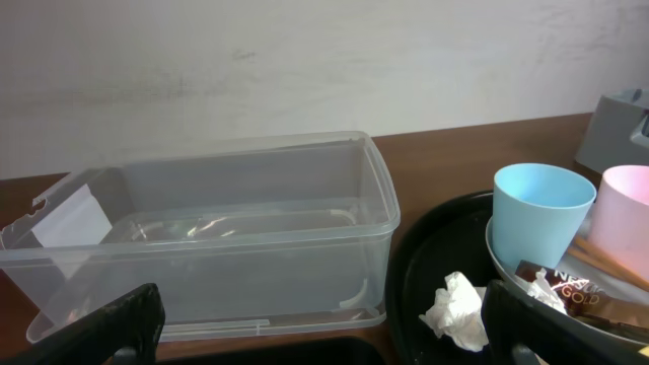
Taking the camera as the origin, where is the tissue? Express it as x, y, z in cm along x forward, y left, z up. (24.0, -9.5, -9.5)
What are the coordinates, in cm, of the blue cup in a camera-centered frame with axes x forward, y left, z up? (26.6, -17.8, -2.5)
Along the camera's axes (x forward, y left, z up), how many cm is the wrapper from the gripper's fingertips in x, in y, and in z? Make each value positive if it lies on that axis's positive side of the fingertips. (16.9, -19.0, -5.3)
